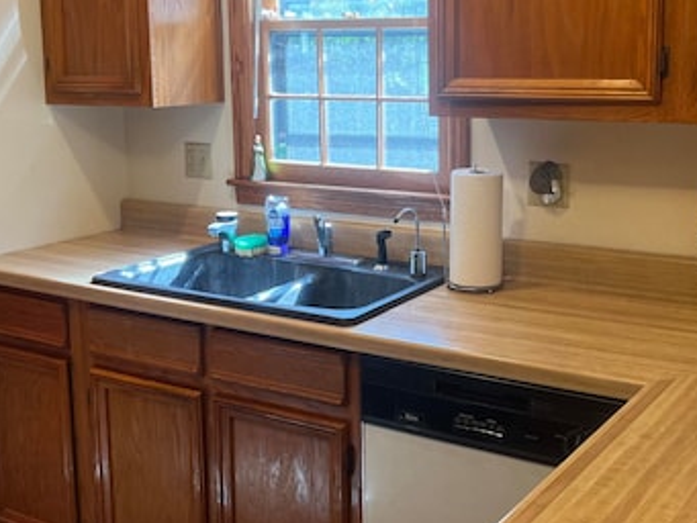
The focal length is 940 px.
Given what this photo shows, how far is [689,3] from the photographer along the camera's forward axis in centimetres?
184

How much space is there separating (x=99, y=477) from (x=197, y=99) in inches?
44.7

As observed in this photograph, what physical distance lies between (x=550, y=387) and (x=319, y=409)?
608mm

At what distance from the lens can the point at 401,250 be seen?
104 inches

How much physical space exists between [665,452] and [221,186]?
1.98m

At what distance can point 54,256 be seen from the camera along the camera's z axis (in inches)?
115

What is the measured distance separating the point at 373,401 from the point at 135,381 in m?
0.76

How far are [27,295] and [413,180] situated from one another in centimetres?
114

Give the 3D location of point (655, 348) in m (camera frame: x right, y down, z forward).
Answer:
(0.62, 0.17, 1.87)

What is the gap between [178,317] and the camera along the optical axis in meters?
2.38

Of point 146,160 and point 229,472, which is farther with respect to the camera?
point 146,160

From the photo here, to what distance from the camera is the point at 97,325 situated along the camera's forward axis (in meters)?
2.60

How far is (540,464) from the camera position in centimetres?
186

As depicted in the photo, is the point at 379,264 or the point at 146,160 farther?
the point at 146,160

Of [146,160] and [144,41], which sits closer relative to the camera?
[144,41]

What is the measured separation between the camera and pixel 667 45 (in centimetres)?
189

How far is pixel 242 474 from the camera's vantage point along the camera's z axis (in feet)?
7.83

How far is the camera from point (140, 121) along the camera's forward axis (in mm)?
3239

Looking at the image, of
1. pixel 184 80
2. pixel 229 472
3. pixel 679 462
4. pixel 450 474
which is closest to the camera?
pixel 679 462

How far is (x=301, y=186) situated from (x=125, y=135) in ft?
2.50

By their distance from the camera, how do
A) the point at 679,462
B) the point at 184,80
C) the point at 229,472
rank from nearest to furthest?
the point at 679,462 → the point at 229,472 → the point at 184,80

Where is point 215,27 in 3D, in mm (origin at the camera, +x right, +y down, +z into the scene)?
(-419, -740, 2948)

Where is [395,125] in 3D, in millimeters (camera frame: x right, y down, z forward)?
(138, -399, 2726)
